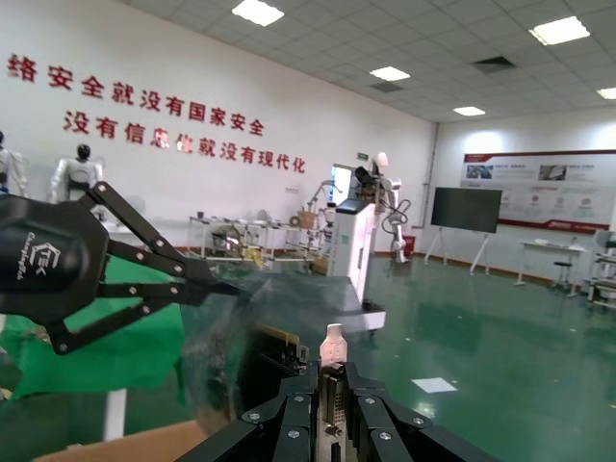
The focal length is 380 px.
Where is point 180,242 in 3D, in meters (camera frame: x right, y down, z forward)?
(-1.907, 0.128, 5.539)

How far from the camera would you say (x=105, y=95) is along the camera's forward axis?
15.736ft

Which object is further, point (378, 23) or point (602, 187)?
point (602, 187)

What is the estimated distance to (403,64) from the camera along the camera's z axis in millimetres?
5439

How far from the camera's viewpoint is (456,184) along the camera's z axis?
7.209 m

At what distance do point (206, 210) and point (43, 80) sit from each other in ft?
8.257

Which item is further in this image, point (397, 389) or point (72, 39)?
point (72, 39)

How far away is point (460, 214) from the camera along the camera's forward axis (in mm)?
6748

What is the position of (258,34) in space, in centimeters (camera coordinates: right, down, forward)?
(-70.6, -271.9, 511.0)

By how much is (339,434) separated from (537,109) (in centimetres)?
760.6

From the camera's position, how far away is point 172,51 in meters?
5.143

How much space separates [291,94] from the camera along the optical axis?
6.179m

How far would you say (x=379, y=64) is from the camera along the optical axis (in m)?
5.537

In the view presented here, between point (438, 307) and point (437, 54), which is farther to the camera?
point (437, 54)

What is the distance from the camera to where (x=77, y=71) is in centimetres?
459.5

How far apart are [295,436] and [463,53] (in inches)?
224.39

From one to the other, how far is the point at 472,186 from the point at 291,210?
3.416 m
